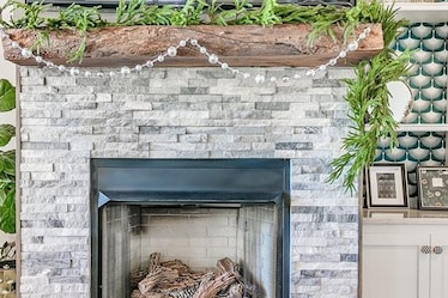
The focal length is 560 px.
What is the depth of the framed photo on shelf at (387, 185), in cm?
328.9
